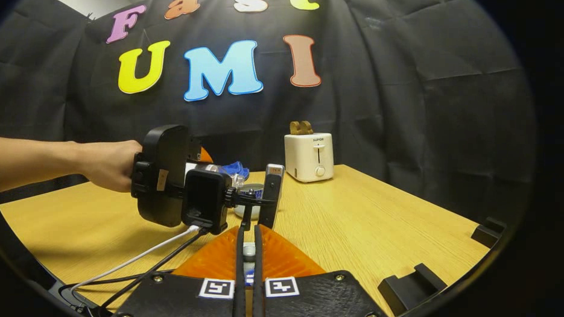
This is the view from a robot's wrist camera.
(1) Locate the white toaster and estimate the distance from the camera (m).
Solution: [309, 156], 0.580 meters
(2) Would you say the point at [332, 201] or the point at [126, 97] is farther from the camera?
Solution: the point at [126, 97]
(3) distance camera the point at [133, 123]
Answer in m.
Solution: approximately 0.665 meters
